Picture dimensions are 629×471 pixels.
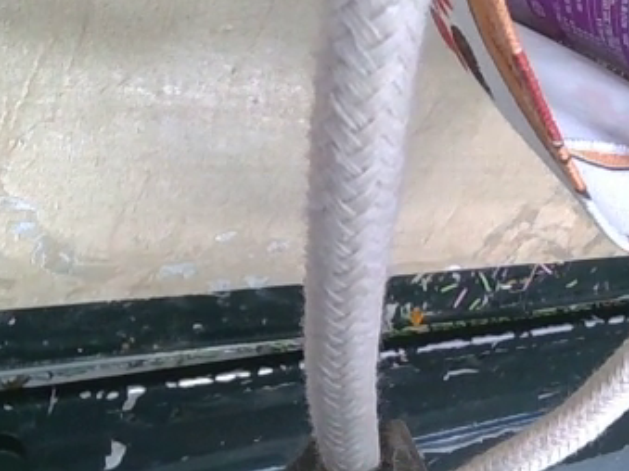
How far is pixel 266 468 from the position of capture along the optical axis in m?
0.324

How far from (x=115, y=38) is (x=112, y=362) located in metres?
0.121

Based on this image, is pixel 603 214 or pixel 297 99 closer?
pixel 603 214

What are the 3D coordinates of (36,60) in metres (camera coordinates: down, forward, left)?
(-0.047, 0.211, 0.074)

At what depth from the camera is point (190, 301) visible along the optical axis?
276 mm

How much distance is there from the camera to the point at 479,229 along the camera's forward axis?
0.307 m

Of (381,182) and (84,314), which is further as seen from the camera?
(84,314)

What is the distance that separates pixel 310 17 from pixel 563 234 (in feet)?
0.546

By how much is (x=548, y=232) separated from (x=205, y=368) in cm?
16.5

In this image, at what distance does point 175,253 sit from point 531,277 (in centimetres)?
17.7

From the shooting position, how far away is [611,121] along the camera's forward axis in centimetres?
15.2

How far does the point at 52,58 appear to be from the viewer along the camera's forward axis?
21.2cm

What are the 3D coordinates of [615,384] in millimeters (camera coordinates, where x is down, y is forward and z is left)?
(30, 138, -61)

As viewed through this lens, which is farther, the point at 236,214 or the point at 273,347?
the point at 273,347

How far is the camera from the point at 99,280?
0.826 feet

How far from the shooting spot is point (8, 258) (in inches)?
9.29

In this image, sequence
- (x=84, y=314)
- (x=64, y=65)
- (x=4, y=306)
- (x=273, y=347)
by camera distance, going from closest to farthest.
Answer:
(x=64, y=65) < (x=4, y=306) < (x=84, y=314) < (x=273, y=347)

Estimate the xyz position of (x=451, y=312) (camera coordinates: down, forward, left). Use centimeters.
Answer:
(3.6, 33.5, -6.5)

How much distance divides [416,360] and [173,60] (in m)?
0.177

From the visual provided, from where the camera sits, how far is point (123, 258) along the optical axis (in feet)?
0.824

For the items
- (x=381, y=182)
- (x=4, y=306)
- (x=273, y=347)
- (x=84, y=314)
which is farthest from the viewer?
(x=273, y=347)

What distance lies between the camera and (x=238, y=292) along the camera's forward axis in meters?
0.282

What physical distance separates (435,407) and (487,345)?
4.1 cm
